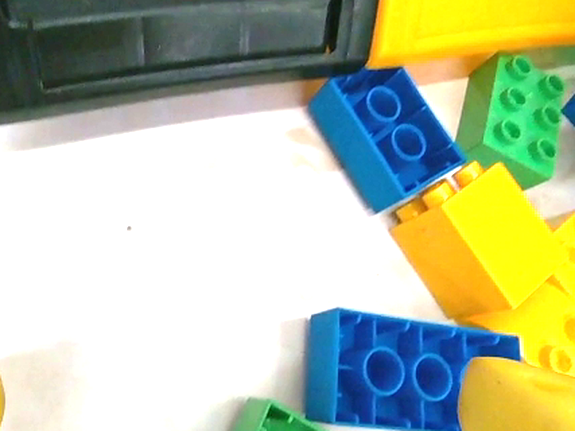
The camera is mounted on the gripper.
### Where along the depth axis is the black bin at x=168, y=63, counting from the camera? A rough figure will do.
Approximately 0.16 m.

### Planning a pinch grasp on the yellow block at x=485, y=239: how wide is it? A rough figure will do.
My estimate is 0.04 m.

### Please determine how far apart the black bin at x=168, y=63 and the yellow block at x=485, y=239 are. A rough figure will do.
Looks like 0.11 m.

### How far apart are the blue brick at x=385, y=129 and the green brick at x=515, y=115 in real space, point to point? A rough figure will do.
The distance is about 0.06 m.

